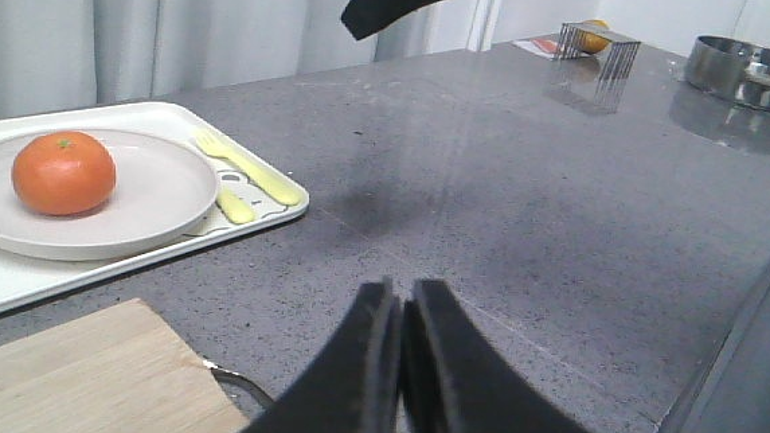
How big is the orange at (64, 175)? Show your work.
Physical span ~ 6.6 cm
Endpoints: (64, 131), (64, 215)
Apparent span = 215 - 131 = 84 px
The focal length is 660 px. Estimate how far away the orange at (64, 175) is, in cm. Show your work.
Distance from the camera = focal length * physical span / apparent span = 660 * 6.6 / 84 = 51.9 cm
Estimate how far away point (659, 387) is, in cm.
48.1
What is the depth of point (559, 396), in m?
0.45
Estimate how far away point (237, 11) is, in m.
0.86
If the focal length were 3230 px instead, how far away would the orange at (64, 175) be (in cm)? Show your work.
Distance from the camera = focal length * physical span / apparent span = 3230 * 6.6 / 84 = 253.8 cm
